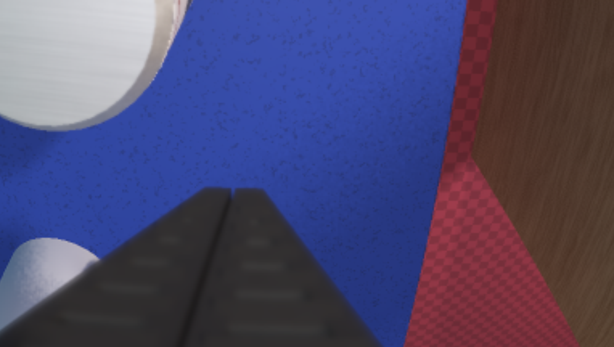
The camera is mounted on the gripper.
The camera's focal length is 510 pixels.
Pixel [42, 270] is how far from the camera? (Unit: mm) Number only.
270
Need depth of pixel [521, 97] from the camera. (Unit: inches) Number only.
33.7
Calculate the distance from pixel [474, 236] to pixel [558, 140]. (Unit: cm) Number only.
56.2
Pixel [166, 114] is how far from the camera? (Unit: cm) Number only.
25.4
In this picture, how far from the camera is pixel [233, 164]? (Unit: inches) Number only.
10.8
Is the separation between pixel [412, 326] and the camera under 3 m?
yes
